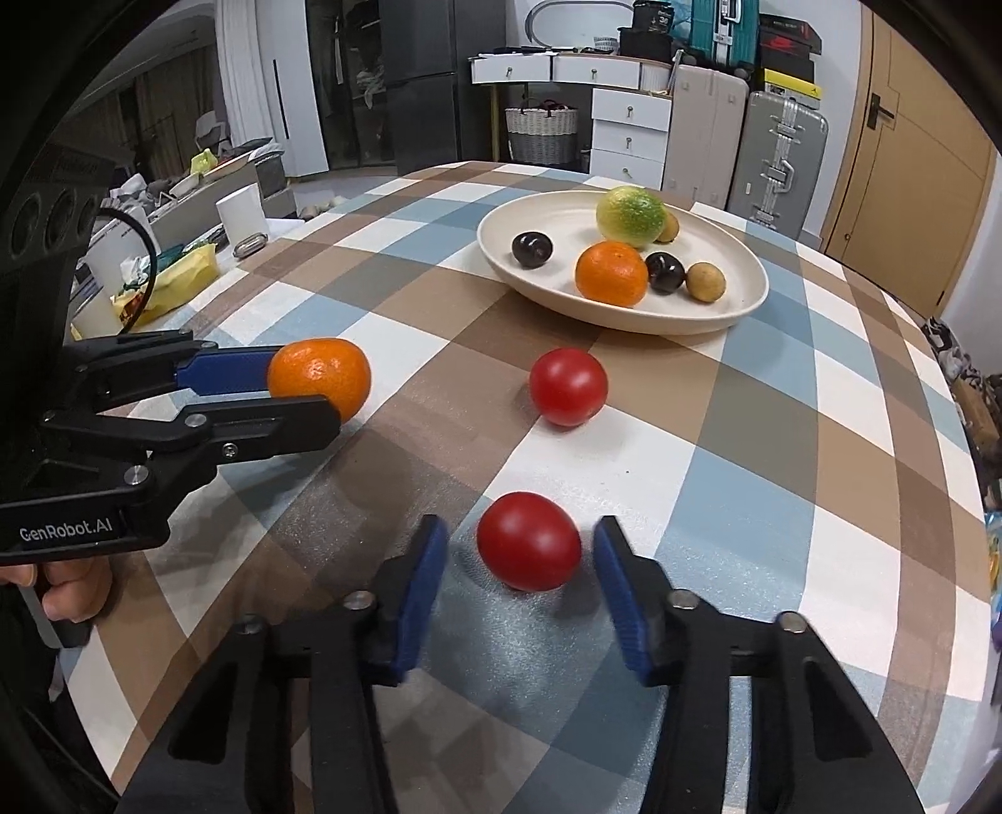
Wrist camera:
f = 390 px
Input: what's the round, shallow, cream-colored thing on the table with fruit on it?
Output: A plate
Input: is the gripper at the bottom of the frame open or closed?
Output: It's open, with a gap between the fingers.
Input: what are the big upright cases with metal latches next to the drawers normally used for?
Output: They're used for packing clothes and belongings when traveling.
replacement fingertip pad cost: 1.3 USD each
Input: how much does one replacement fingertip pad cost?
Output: One replacement pad costs 1.3 USD.
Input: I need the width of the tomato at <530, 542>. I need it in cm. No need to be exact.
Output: 3 centimeters
